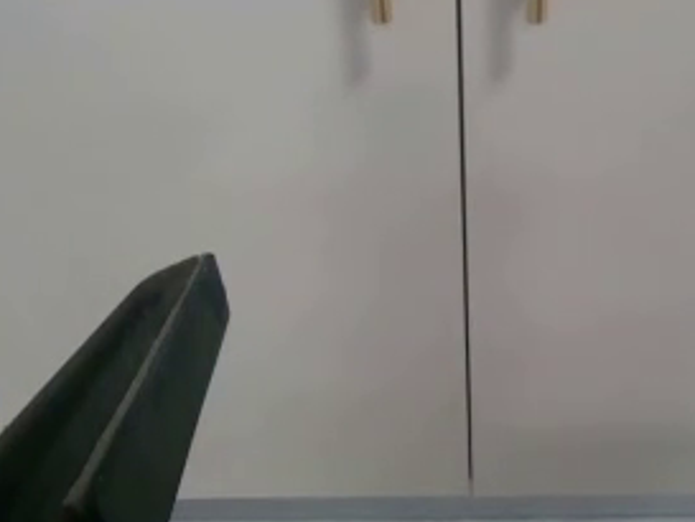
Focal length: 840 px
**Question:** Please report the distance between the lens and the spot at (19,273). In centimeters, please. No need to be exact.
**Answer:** 61

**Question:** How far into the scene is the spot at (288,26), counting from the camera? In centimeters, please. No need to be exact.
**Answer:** 48

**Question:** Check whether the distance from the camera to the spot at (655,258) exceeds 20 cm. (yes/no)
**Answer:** Yes.

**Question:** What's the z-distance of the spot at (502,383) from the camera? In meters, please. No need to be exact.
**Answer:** 0.63

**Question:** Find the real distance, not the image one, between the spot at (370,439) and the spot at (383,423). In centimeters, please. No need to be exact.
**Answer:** 2

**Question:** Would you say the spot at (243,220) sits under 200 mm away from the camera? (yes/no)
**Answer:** No.

